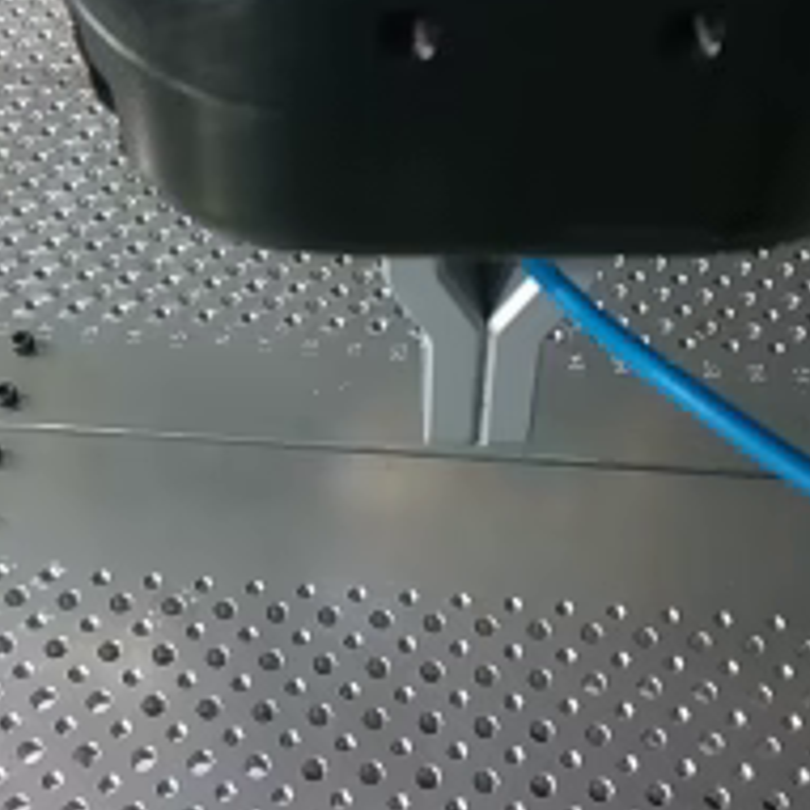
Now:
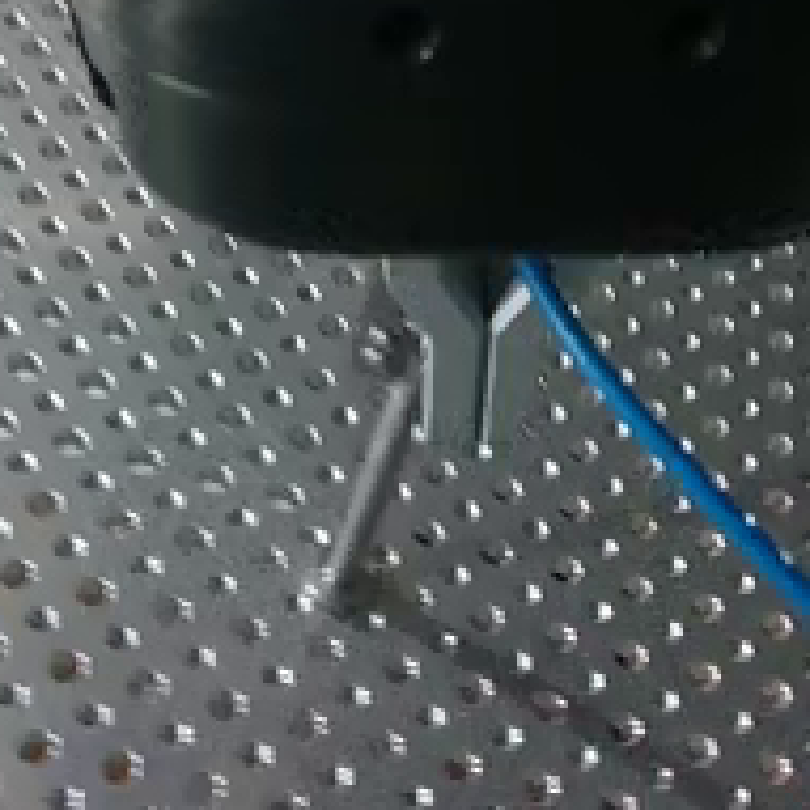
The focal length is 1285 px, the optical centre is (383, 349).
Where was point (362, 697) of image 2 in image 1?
out of view
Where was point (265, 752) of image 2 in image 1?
out of view
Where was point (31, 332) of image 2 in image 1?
out of view
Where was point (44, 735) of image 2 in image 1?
out of view
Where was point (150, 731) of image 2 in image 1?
out of view
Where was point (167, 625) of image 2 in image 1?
out of view
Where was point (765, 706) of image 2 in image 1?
out of view
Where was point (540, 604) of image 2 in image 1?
out of view
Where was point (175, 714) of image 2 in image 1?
out of view
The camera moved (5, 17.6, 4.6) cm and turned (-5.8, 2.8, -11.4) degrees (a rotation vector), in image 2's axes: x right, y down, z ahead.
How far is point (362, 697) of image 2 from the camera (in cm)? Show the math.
Match in image 1: out of view, so can't triangulate
Depth by eye ≈ 32.5 cm
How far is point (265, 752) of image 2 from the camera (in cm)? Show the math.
Match in image 1: out of view, so can't triangulate
Depth by eye ≈ 31.2 cm
